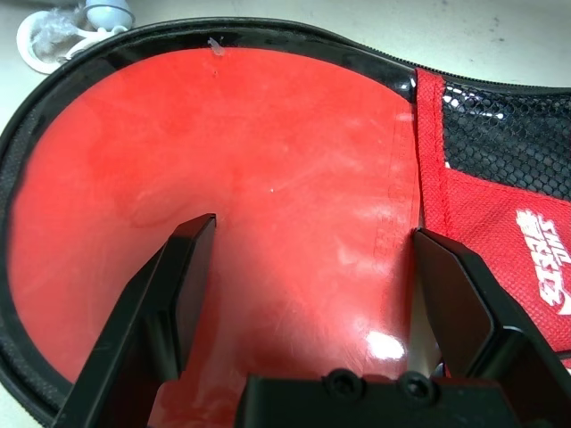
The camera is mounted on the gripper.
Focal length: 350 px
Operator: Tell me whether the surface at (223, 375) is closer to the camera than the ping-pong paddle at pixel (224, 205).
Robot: yep
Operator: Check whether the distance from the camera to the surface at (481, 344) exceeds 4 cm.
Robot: yep
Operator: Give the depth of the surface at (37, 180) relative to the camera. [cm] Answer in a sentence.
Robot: The image puts the surface at (37, 180) at a depth of 13.7 cm.
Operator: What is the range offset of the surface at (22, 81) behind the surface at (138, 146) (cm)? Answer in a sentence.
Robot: The range offset of the surface at (22, 81) beyond the surface at (138, 146) is 3.6 cm.
